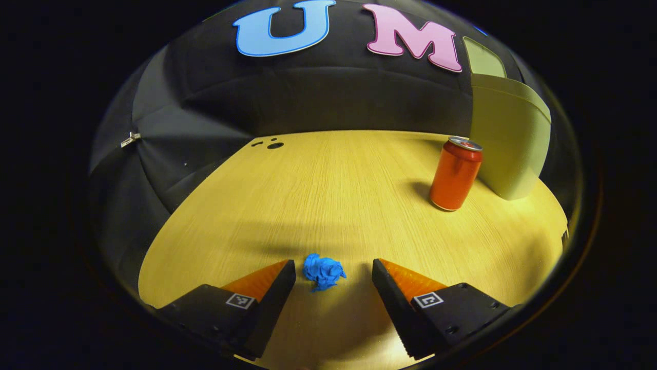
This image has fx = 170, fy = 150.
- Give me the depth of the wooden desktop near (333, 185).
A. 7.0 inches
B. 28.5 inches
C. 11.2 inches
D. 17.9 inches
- C
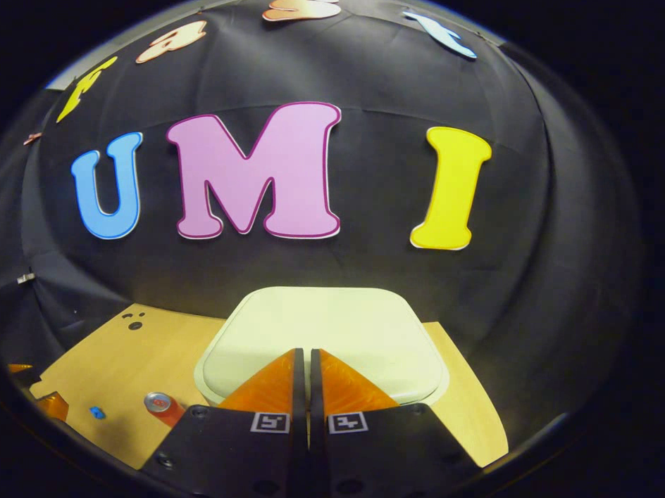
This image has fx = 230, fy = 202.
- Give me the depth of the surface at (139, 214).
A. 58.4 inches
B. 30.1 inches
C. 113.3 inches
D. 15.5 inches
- D
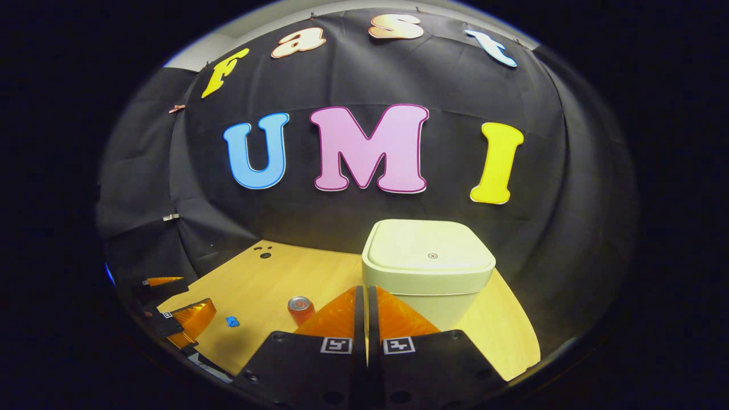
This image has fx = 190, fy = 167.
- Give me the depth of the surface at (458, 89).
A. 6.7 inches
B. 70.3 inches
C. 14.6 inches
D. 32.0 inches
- C
